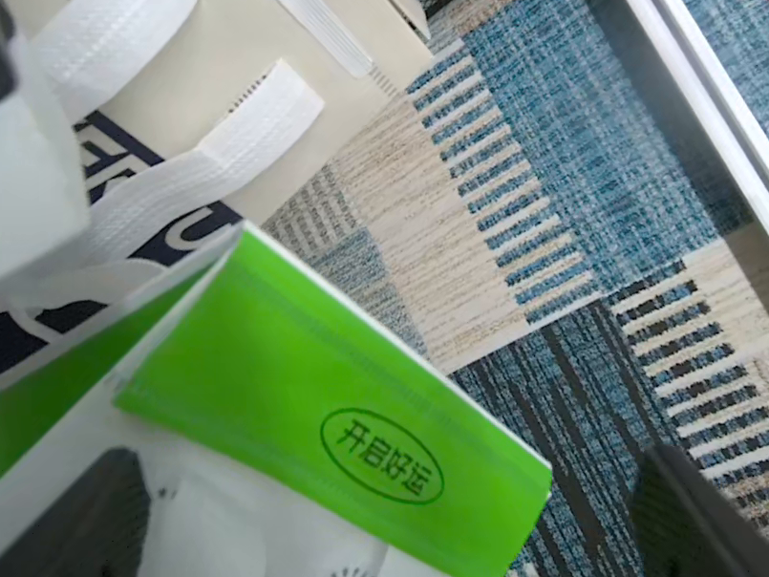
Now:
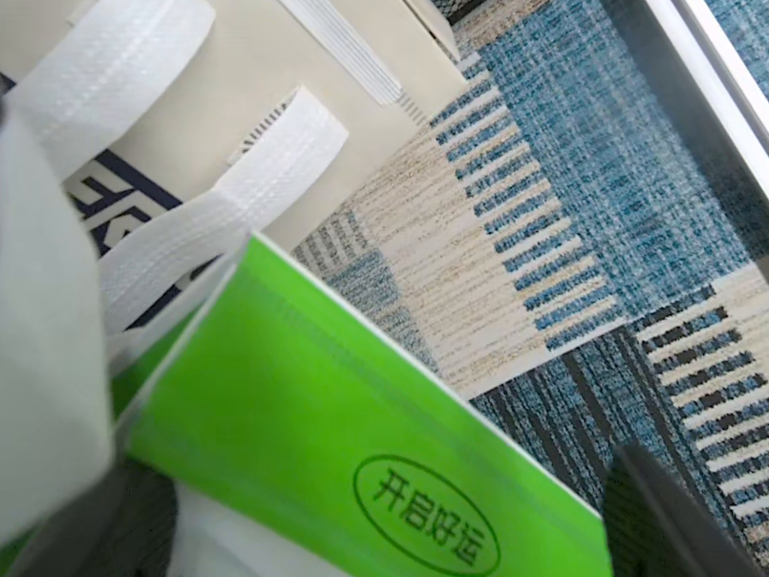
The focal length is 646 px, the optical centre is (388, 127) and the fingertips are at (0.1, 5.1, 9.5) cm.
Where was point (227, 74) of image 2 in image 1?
[211, 46]
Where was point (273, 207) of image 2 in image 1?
[252, 167]
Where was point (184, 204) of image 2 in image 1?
[169, 161]
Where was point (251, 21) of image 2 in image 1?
out of view
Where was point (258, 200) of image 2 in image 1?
[238, 160]
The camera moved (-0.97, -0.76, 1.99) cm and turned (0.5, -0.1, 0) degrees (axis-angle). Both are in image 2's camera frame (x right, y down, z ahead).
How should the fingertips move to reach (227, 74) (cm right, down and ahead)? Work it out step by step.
Same point in image 1: (211, 46)
Lens distortion: small, but non-square pixels can throw off triangulation
Depth by eye ≈ 18.7 cm
Right of the camera = (x - centre x) · depth / focal length = (227 - 388) · 18.7 / 646 = -4.7 cm
Down from the camera = (y - centre y) · depth / focal length = (74 - 127) · 18.7 / 646 = -1.5 cm
Offset = (right, down, depth) - fingertips = (-4.7, -1.5, 18.7) - (0.1, 5.1, 9.5) = (-4.8, -6.6, 9.2) cm
If I closed now, would that point be between the fingertips? no
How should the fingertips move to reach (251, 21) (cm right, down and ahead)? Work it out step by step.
Same point in image 1: out of view, so can't triangulate
Depth by eye ≈ 18.3 cm
Right of the camera ≈ -3.9 cm
Down from the camera ≈ -2.8 cm
Offset = (right, down, depth) - fingertips = (-3.9, -2.8, 18.3) - (0.1, 5.1, 9.5) = (-4.0, -7.9, 8.8) cm
If I closed now, would that point be between the fingertips? no
